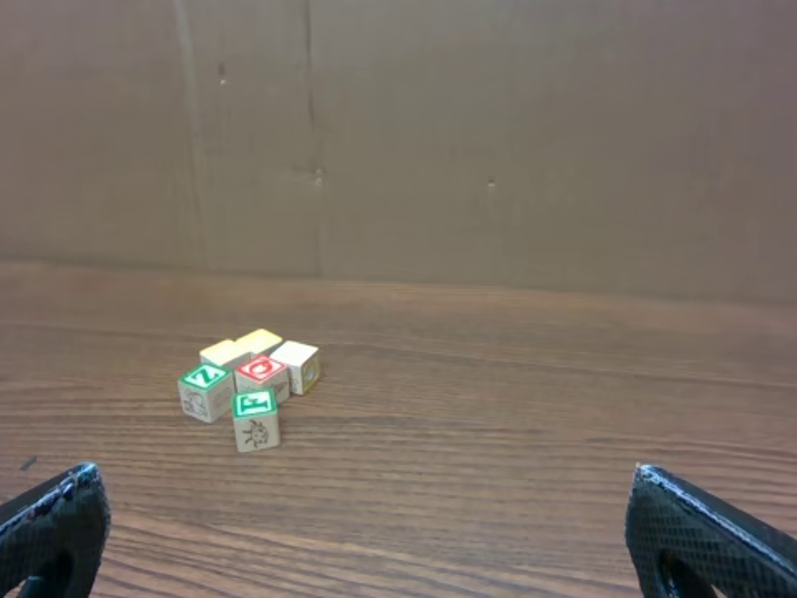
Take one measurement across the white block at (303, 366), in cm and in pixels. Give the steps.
Actual size ≈ 4.1 cm
Edges: (287, 341), (314, 383)
Size in pixels = √((314 - 287)² + (383 - 341)²) = 50 px
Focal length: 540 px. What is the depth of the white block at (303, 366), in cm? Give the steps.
Depth = focal length × actual size / size in pixels = 540 × 4.1 / 50 = 44.3 cm
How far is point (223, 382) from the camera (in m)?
0.407
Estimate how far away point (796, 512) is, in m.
0.320
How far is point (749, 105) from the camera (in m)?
0.491
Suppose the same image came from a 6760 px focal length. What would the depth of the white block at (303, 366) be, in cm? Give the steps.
Depth = focal length × actual size / size in pixels = 6760 × 4.1 / 50 = 554.3 cm
